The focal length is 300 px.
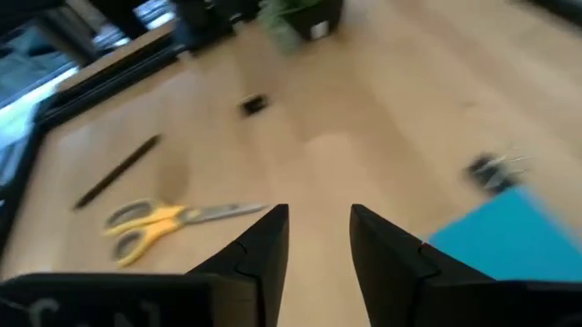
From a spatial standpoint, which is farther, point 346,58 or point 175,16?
point 175,16

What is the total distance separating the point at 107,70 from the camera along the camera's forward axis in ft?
1.824

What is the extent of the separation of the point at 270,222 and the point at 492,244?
0.196m

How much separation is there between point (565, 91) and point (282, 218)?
29.5cm

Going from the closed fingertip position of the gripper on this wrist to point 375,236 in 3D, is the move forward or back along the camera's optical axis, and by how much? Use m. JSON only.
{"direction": "back", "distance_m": 0.029}

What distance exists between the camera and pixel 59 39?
173.2 cm

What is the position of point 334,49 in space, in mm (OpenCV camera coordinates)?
(53, -154, 383)

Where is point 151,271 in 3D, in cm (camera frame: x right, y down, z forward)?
(-14.6, 10.7, 30.0)

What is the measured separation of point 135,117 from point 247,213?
29.6 cm

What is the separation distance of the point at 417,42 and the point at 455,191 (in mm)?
194

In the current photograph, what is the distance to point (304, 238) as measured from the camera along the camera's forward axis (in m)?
0.261

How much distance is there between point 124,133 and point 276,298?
462mm

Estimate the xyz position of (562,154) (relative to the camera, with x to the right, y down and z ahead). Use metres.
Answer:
(0.206, -0.009, 0.223)

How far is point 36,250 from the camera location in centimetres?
37.9

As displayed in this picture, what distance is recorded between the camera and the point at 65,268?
34.4 centimetres

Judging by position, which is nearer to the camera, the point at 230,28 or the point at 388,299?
the point at 388,299

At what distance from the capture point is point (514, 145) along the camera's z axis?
0.240 m

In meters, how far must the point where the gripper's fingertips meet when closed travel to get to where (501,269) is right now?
0.167

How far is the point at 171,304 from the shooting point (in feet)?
0.117

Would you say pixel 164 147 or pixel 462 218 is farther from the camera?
pixel 164 147

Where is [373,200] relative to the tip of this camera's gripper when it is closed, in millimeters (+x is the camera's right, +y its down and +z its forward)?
(59, 10, 148)

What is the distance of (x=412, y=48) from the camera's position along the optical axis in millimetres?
337

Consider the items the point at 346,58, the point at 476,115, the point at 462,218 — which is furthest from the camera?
the point at 346,58

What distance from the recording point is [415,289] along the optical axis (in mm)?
61

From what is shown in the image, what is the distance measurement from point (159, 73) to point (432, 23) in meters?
0.434

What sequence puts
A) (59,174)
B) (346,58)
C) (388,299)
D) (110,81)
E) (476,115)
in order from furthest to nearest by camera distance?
(110,81) > (59,174) > (346,58) > (476,115) > (388,299)

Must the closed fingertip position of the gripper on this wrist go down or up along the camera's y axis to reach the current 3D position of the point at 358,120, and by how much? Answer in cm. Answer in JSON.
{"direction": "up", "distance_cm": 6.8}
